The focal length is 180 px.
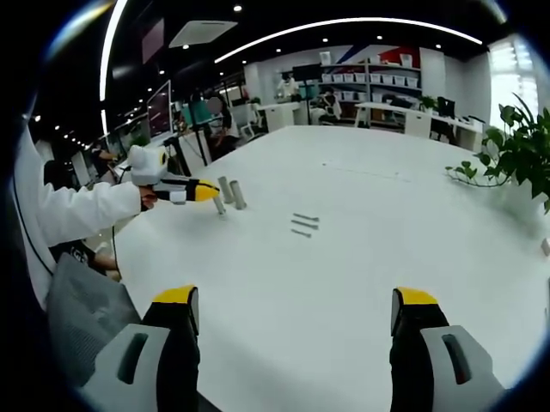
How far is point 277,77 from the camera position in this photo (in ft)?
15.284

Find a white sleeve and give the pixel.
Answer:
(82, 215)

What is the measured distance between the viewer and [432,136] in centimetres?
243.6

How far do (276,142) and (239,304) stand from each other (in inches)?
29.04

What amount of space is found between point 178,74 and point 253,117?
1943 millimetres

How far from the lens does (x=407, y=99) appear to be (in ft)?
10.559

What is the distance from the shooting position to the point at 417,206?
320mm

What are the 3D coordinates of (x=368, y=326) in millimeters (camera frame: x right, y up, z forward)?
(96, -136, 167)

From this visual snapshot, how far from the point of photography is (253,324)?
0.192 meters

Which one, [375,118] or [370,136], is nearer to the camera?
[370,136]

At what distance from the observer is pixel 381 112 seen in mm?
3793

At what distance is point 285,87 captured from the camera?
404.9 cm

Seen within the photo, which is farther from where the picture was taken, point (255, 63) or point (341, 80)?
point (255, 63)

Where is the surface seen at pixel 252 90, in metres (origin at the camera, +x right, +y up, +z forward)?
(-1.077, 3.808, 4.846)

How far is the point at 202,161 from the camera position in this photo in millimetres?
1992

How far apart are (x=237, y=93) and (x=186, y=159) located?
428.1 centimetres

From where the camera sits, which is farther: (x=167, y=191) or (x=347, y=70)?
(x=347, y=70)

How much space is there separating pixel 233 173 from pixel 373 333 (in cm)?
57.1
